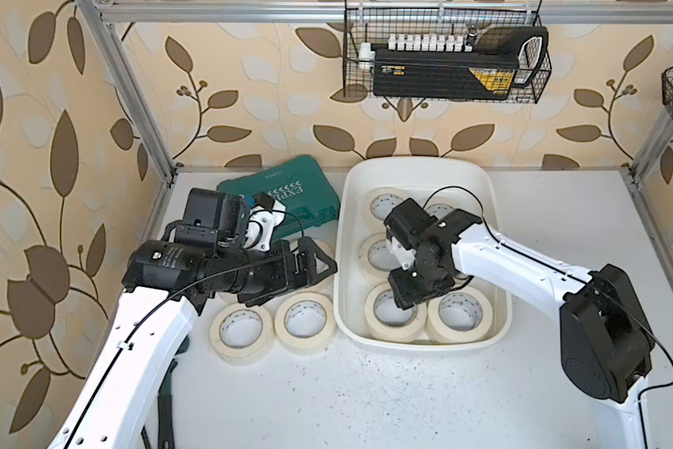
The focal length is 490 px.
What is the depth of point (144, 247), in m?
0.51
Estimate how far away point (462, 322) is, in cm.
96.6
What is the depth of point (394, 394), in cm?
88.5
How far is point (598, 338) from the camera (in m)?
0.53
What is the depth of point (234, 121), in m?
1.15
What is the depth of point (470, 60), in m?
0.85
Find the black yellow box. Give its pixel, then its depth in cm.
(503, 62), 84.9 cm
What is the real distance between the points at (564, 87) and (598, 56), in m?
0.09
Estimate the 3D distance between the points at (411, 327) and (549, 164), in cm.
63.6
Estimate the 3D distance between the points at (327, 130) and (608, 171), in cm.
71.0
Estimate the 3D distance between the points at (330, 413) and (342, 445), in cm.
5.7
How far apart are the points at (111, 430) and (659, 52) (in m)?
1.14
